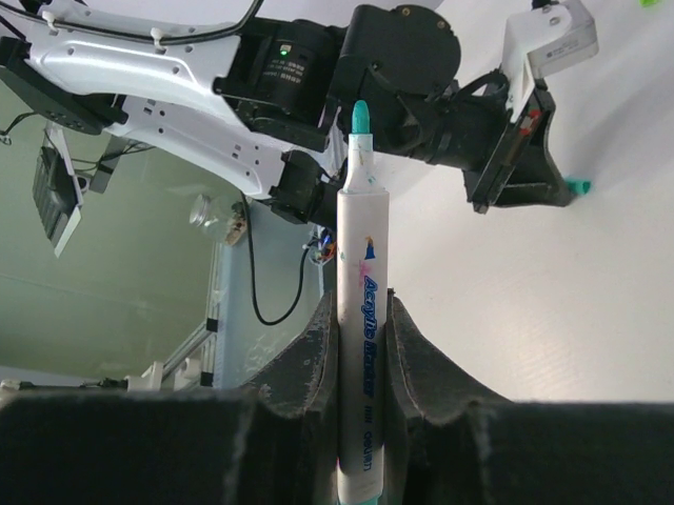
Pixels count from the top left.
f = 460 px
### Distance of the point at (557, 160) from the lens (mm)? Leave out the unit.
420

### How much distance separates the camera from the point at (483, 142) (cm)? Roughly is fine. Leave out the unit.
33

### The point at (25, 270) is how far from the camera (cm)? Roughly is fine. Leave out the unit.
156

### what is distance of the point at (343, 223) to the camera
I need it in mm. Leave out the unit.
106

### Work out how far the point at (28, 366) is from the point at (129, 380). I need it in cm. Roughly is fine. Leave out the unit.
117

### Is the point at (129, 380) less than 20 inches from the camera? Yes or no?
No

